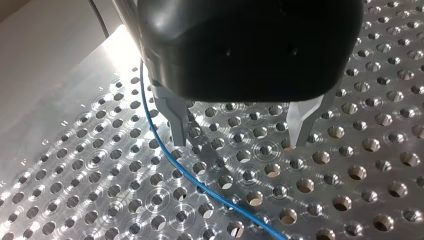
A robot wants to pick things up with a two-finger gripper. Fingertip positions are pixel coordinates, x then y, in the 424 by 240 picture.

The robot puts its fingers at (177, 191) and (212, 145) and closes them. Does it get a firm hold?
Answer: No

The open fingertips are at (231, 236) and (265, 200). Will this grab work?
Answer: Yes

